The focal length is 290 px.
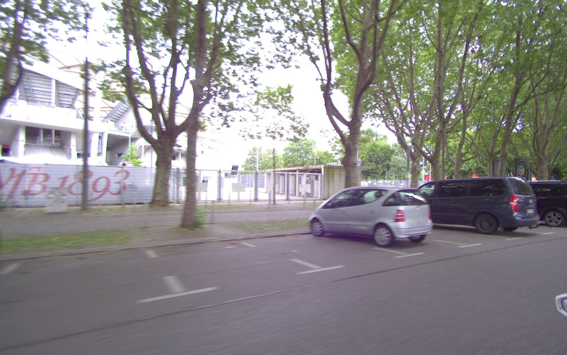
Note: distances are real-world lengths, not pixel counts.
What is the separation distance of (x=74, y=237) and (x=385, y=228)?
868 cm

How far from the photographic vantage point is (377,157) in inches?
3092

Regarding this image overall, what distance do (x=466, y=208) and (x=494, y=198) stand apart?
97 centimetres

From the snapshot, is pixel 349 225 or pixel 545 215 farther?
pixel 545 215

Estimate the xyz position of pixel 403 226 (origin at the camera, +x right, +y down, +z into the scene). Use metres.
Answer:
(3.03, 1.18, 7.42)

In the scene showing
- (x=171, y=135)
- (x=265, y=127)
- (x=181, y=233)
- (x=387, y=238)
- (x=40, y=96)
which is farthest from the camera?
(x=40, y=96)

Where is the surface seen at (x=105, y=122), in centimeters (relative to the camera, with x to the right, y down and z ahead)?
(-3996, -1192, 6651)

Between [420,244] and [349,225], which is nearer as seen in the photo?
[420,244]

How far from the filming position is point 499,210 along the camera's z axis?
31.8 feet

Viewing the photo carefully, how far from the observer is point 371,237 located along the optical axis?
28.8ft

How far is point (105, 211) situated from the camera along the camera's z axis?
14.0m

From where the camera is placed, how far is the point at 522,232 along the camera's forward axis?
9750mm

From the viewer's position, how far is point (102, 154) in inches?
2637

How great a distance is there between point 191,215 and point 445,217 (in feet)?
30.7

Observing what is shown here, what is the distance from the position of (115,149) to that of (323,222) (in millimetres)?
82990

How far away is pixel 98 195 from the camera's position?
19642 mm

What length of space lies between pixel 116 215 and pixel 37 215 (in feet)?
9.86

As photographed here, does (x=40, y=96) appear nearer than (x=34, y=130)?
No

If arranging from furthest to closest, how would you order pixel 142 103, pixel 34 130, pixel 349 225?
pixel 34 130 > pixel 142 103 > pixel 349 225

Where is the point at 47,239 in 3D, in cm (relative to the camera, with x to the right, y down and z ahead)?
(-647, 163, 811)

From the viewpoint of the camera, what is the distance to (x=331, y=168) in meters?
29.6

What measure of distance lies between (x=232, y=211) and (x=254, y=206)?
92.8 inches

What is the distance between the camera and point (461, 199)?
10634mm
